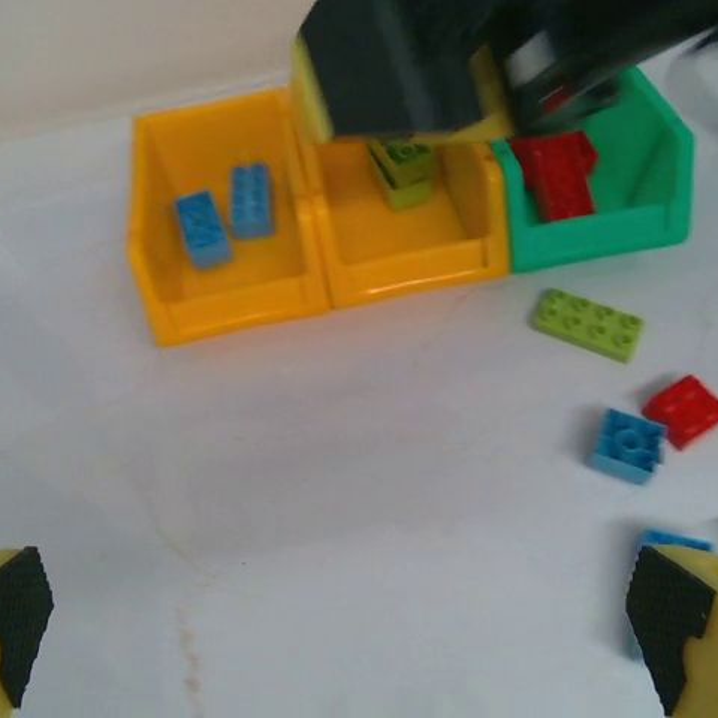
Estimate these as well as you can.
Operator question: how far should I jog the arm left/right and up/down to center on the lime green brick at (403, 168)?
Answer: right: 5.4cm / up: 1.1cm
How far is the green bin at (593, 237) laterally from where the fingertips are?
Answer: right: 17.2cm
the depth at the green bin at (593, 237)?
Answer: approx. 38.2cm
